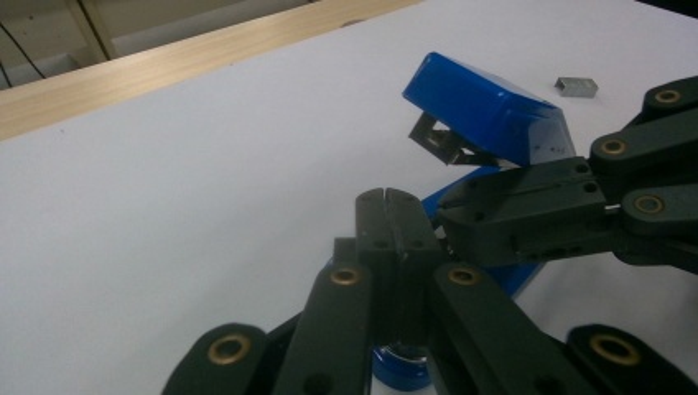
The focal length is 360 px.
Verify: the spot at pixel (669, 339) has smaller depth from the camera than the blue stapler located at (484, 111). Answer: No.
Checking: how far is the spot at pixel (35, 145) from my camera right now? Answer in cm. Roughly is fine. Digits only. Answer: 19
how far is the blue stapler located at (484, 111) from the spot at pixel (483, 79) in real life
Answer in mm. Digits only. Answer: 8
